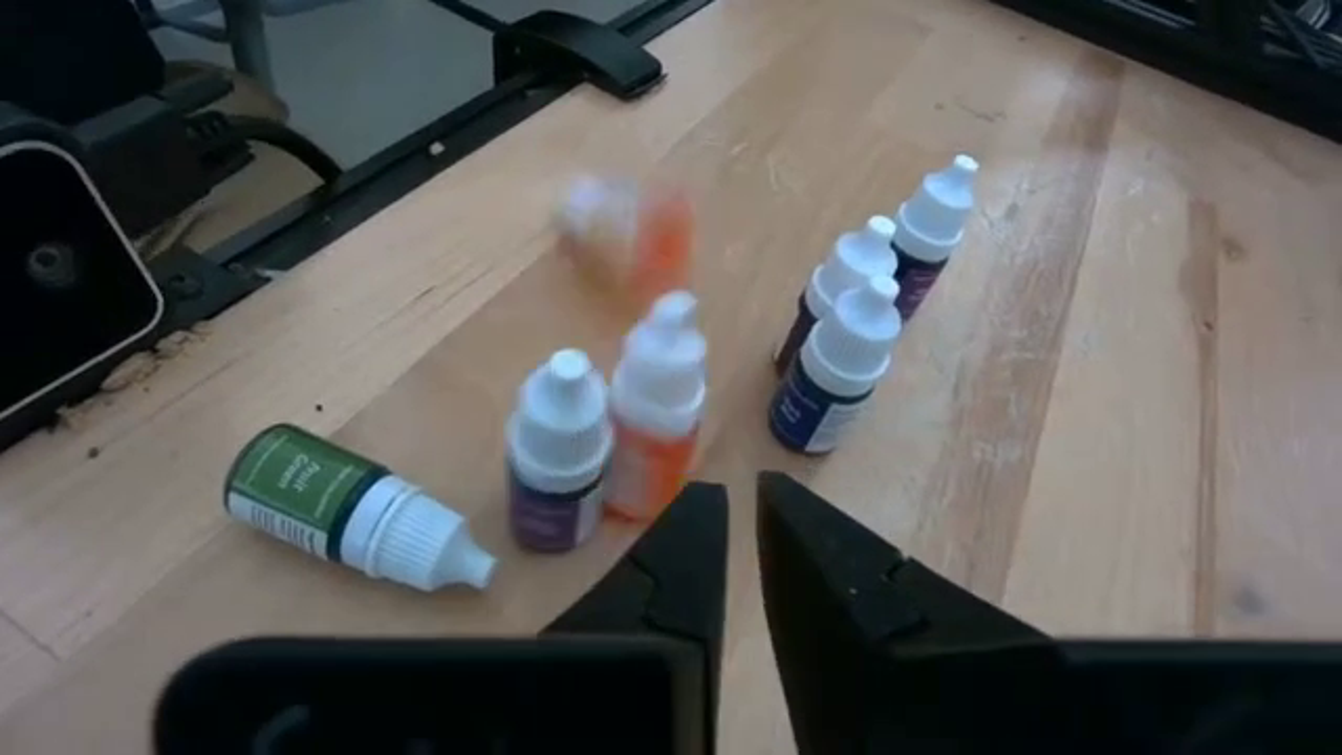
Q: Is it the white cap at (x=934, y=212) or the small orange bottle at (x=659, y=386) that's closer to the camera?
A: the small orange bottle
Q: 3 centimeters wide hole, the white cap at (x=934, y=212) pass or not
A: yes
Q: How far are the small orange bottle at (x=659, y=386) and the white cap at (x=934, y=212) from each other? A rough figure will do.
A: 4 inches
